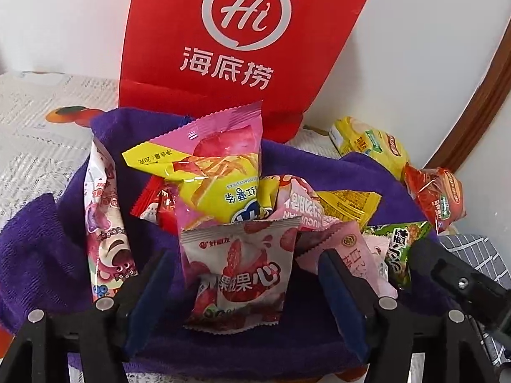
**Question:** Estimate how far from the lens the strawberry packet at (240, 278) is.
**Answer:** Looks like 13.5 centimeters.

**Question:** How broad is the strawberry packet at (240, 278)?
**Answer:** I'd put it at 6.2 centimeters.

